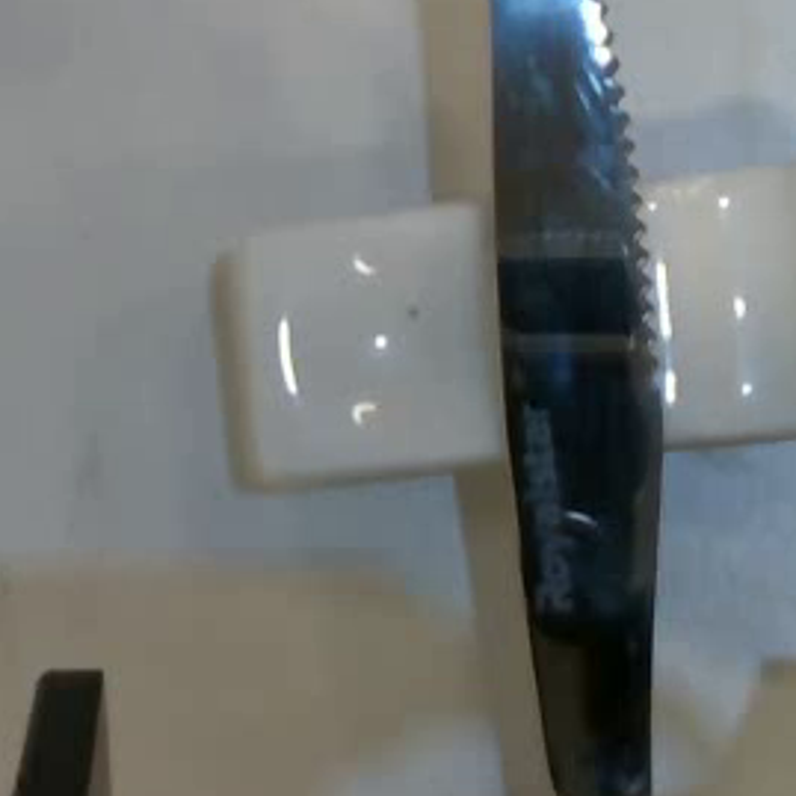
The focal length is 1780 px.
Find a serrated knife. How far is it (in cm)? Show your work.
Location: (569, 439)
Edge pixels: (503, 391), (659, 380)
Size in pixels = sqrt((659 - 503)^2 + (391 - 380)^2) = 156 px
Real size ≈ 1.7 cm
Depth = focal length * real size / size in pixels = 1780 * 1.7 / 156 = 19.4 cm
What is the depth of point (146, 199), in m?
0.231
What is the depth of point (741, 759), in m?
0.220
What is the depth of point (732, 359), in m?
0.208
